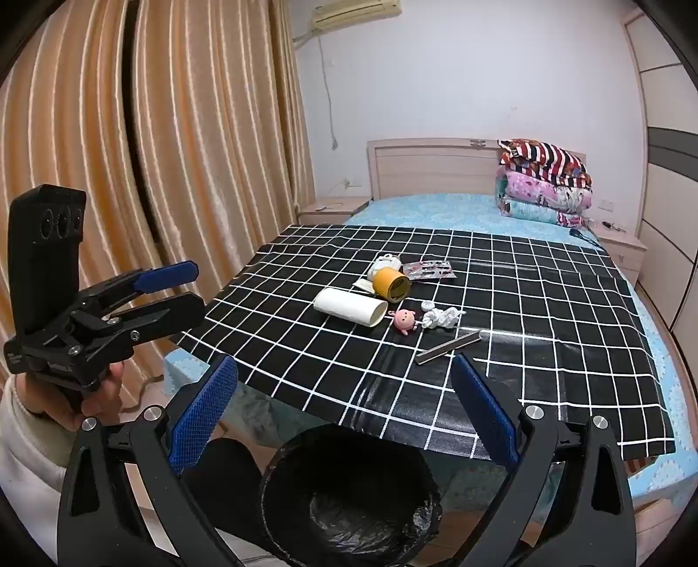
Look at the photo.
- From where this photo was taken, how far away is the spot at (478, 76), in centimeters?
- 133.9 centimeters.
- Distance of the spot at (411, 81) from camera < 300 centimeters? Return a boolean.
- True
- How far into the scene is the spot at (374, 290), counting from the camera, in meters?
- 0.425 meters.
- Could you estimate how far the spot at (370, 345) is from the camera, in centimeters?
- 34.8 centimeters.
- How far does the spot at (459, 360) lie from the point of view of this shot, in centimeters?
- 10.3 centimeters.
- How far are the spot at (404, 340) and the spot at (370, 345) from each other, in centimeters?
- 4.6 centimeters.
